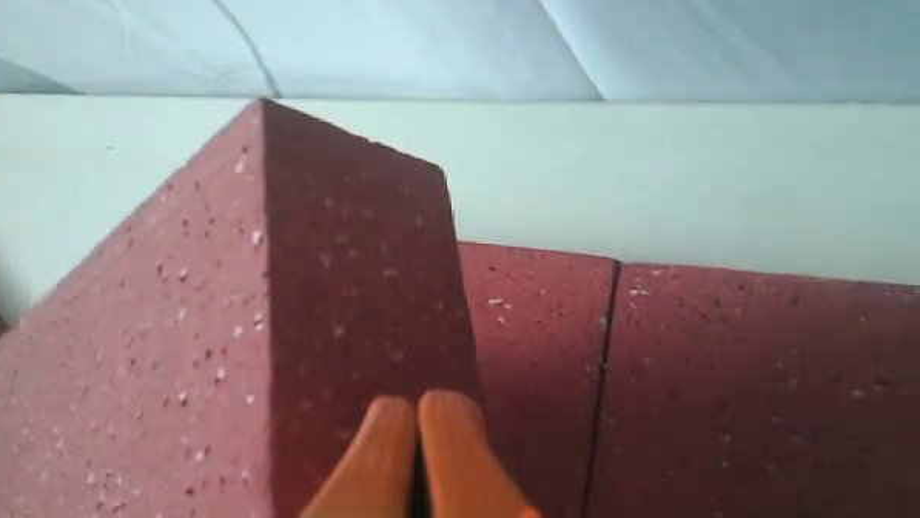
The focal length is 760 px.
With respect to the fingers, the brick near (757,477) is located on the right.
The fingertips would draw level with the brick near (757,477) after a forward move of 9.5 centimeters.
For the arm to point straight at the brick near (757,477), its up/down shift in the gripper's own frame is 7.6 centimeters down.
